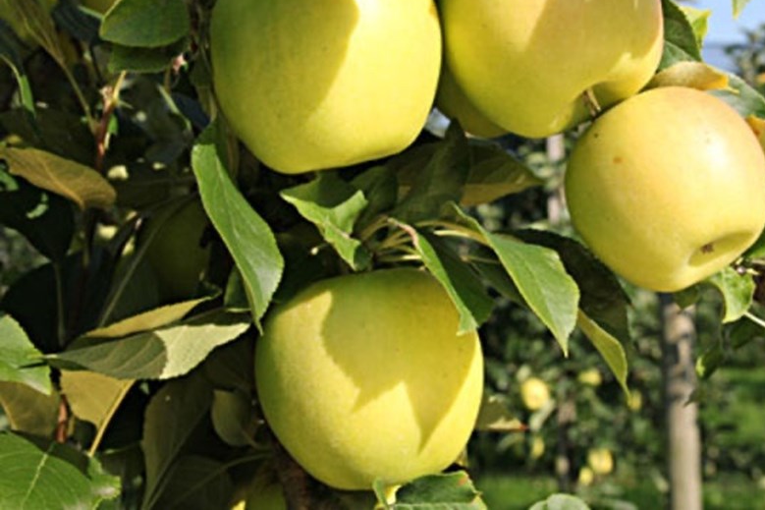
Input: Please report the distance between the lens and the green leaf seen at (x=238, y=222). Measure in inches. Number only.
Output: 22.2
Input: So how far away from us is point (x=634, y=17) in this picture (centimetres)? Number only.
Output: 59.0
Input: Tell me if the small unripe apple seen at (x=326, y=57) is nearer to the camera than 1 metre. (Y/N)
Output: Y
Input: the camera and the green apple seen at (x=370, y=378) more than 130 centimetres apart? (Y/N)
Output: N
